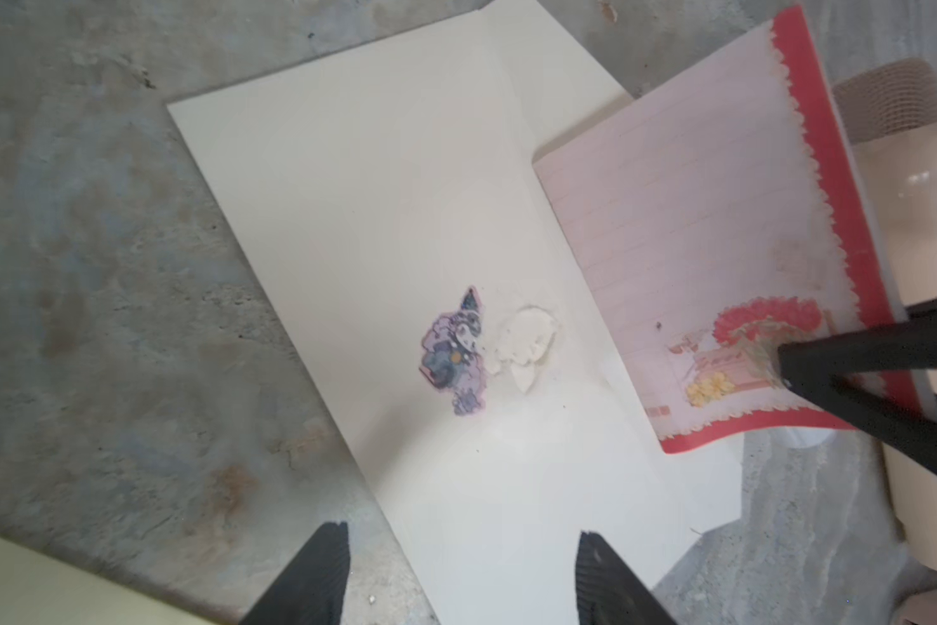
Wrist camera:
In Hebrew reading order, which of the letter or the envelope would be read first? The letter
Sweeping the envelope closer to the letter: fingers go on which side of the envelope, left or right, in the camera view? Left
